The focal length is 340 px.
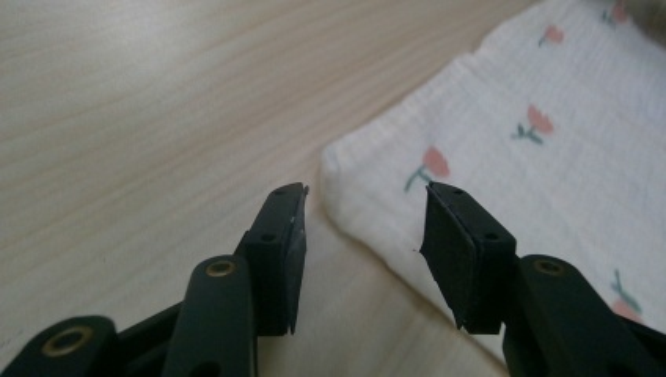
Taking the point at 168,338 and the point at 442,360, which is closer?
the point at 168,338

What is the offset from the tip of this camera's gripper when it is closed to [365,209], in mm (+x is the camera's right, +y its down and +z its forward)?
(3, 2, 23)

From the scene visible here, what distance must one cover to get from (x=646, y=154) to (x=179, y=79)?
249 mm

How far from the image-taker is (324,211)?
0.131m

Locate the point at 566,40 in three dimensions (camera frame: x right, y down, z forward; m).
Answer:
(0.163, -0.102, 0.233)

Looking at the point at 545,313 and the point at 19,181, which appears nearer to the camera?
the point at 545,313

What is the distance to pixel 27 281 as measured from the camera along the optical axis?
0.099 meters

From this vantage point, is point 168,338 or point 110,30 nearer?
point 168,338

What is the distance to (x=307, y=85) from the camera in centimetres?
16.0

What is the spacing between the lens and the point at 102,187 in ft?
0.385

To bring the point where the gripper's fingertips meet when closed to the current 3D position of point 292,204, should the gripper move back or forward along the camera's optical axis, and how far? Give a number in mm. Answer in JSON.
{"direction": "back", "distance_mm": 25}

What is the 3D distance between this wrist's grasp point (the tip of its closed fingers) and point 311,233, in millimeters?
25

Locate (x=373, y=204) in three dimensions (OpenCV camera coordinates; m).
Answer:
(0.017, 0.007, 0.137)

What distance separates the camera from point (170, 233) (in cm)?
11.5

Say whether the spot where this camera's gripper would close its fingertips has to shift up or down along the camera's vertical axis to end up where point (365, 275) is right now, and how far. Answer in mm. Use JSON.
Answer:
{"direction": "down", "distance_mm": 25}

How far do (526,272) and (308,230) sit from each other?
7.6 cm

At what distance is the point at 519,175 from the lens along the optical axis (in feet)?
0.532

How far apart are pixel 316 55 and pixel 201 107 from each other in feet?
0.212

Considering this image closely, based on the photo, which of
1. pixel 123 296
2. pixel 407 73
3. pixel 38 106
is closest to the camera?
pixel 123 296

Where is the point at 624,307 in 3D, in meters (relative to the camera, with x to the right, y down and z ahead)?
(0.121, 0.049, 0.139)

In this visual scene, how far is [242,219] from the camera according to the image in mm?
123

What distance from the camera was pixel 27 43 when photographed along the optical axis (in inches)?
5.45

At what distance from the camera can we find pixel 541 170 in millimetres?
167

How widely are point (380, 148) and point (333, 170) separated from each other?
0.085 ft

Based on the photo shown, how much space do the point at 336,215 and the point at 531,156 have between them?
0.359ft

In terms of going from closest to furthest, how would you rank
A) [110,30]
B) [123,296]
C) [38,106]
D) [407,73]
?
[123,296] → [38,106] → [110,30] → [407,73]

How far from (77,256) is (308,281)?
73 millimetres
